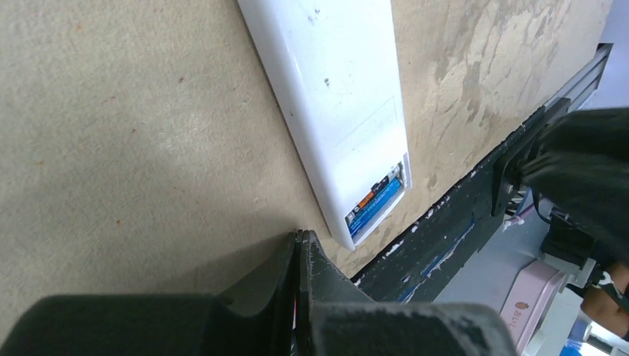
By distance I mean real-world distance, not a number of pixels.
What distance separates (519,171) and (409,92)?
0.24 meters

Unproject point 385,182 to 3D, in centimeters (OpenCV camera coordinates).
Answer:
(3.6, 0.2, 16.6)

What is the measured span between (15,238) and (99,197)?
20 mm

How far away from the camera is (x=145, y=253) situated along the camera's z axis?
105mm

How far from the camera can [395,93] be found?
5.38 inches

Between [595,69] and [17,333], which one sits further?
[595,69]

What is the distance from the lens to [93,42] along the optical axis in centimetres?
7.8

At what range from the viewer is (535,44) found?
28.9 centimetres

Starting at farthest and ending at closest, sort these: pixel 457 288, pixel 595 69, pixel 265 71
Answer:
pixel 595 69
pixel 457 288
pixel 265 71

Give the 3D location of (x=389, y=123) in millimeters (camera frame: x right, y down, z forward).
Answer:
(33, -24, 142)

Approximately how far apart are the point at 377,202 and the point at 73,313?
145 millimetres

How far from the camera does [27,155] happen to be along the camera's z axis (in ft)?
0.25

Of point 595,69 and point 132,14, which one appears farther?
point 595,69

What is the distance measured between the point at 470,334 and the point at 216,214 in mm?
101

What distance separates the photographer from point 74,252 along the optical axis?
0.09m

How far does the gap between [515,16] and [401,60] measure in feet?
0.47

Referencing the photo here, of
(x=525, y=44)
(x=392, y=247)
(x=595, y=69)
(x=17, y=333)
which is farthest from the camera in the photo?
(x=595, y=69)

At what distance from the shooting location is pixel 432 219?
25.3cm

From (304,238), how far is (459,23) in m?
0.16

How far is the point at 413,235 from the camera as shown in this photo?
239 millimetres

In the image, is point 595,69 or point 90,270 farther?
point 595,69

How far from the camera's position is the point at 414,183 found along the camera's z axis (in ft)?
0.71

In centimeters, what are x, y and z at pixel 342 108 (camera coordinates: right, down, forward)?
(1.0, -2.5, 11.8)
